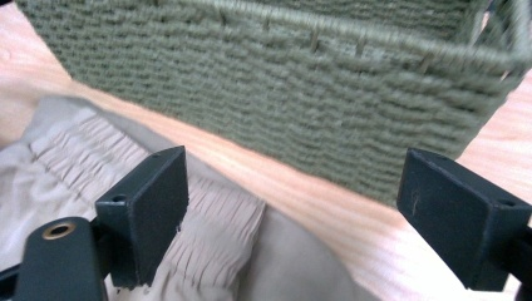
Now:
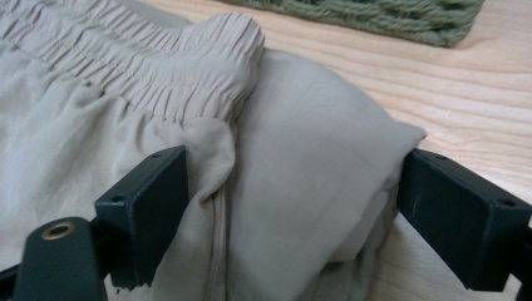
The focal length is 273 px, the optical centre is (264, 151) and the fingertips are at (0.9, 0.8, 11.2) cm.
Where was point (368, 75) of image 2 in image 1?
[344, 233]
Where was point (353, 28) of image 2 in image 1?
[337, 184]
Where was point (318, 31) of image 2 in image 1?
[309, 184]
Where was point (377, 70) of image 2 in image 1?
[351, 228]
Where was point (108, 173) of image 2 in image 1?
out of view
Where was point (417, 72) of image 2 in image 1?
[382, 234]
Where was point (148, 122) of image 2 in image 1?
[172, 277]
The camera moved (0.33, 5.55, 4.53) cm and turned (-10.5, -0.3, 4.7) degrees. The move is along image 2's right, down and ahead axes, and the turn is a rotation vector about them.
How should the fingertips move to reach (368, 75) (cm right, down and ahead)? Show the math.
Same point in image 1: (344, 233)
Lens distortion: small
With the camera's turn undone = (344, 233) rotated by (10.5, 0.3, -4.7) degrees = (347, 174)
Parallax in y = 174 − 75 = 99 px
Pixels from centre = 174 − 151 = 23 px
Depth = (focal length × move down − pixels from centre × move ahead) / parallax = (273 × 5.55 − 23 × 4.53) / 99 = (1515.15 − 104.19) / 99 = 1410.96 / 99 = 14.3 cm
Right of the camera = (x − centre x) × depth / focal length = (368 − 264) × 14.3 / 273 = 5.4 cm
Down from the camera = (y − centre y) × depth / focal length = (75 − 151) × 14.3 / 273 = -4.0 cm
Offset = (right, down, depth) − fingertips = (5.4, -4.0, 14.3) − (0.9, 0.8, 11.2) = (4.5, -4.8, 3.1) cm
Would the fingertips close on that exact spot? no
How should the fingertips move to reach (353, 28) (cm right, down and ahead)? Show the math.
Same point in image 1: (337, 184)
Lens distortion: small
With the camera's turn undone = (337, 184) rotated by (10.5, 0.3, -4.7) degrees = (339, 128)
Parallax in y = 128 − 28 = 100 px
Pixels from centre = 128 − 151 = -23 px
Depth = (focal length × move down − pixels from centre × move ahead) / parallax = (273 × 5.55 − (-23) × 4.53) / 100 = (1515.15 − (-104.19)) / 100 = 1619.34 / 100 = 16.2 cm
Right of the camera = (x − centre x) × depth / focal length = (353 − 264) × 16.2 / 273 = 5.3 cm
Down from the camera = (y − centre y) × depth / focal length = (28 − 151) × 16.2 / 273 = -7.3 cm
Offset = (right, down, depth) − fingertips = (5.3, -7.3, 16.2) − (0.9, 0.8, 11.2) = (4.4, -8.1, 5.0) cm
Would the fingertips close on that exact spot? no
